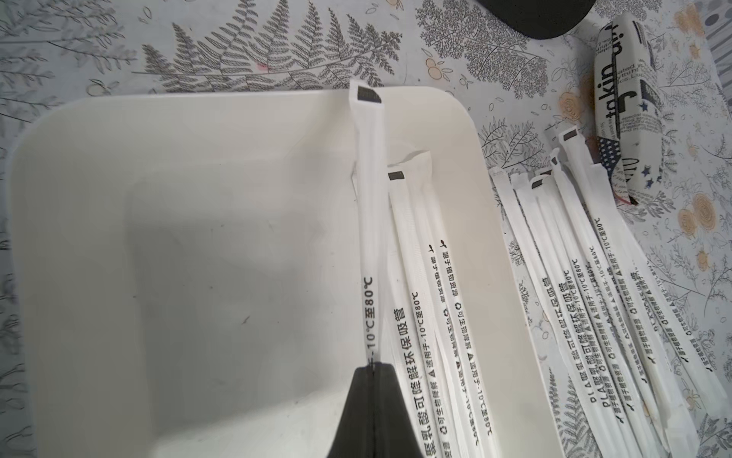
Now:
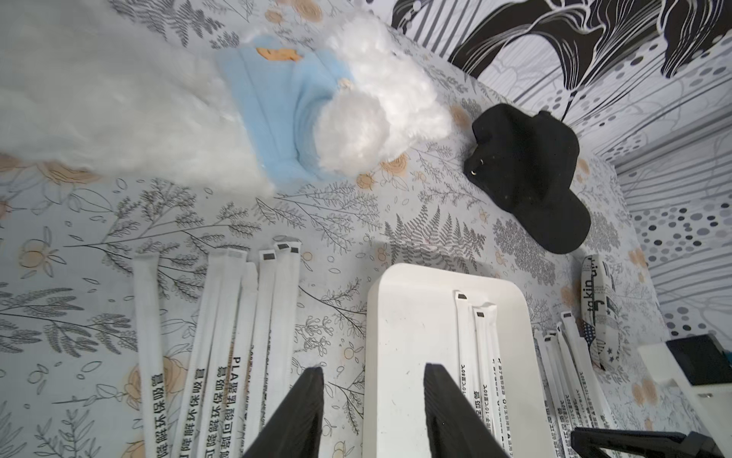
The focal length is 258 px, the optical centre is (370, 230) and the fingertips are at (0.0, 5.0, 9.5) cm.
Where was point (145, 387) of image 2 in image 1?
out of view
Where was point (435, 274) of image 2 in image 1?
[247, 105]
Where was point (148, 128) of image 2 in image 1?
out of view
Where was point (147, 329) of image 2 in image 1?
out of view
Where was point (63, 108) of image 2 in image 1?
out of view
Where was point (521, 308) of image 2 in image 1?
[466, 136]
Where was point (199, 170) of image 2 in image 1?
out of view
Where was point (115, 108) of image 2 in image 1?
out of view
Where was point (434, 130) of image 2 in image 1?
out of view
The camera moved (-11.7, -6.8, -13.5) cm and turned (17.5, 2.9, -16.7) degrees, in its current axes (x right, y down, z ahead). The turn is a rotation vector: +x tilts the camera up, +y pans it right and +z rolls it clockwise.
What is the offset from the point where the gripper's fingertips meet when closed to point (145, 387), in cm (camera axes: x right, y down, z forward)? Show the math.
Match in image 1: out of view, so can't triangulate
Depth by eye ≈ 16.2 cm
Right of the camera ≈ -14.2 cm
Down from the camera ≈ 9.2 cm
From the fingertips = (right, down, depth) - fingertips = (-14.2, 9.2, 16.2) - (0.0, 5.0, 9.5) = (-14.2, 4.2, 6.7) cm
Between the fingers? no
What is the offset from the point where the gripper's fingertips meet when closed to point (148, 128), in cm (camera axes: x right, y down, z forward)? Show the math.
Match in image 1: out of view, so can't triangulate
Depth by eye ≈ 12.2 cm
Right of the camera ≈ -10.5 cm
Down from the camera ≈ -4.5 cm
From the fingertips = (right, down, depth) - fingertips = (-10.5, -4.5, 12.2) - (0.0, 5.0, 9.5) = (-10.5, -9.5, 2.7) cm
Between the fingers? no
